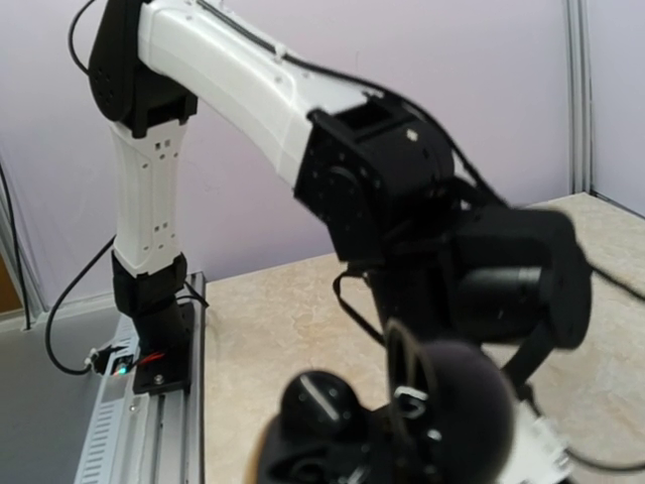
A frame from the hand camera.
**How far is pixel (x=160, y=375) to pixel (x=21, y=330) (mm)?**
I get 354 millimetres.

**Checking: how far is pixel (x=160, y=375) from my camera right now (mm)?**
Close to 583 millimetres.

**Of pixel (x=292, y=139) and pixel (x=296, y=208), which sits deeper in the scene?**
It's pixel (x=296, y=208).

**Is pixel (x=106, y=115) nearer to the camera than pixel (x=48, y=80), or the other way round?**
Pixel (x=106, y=115) is closest.

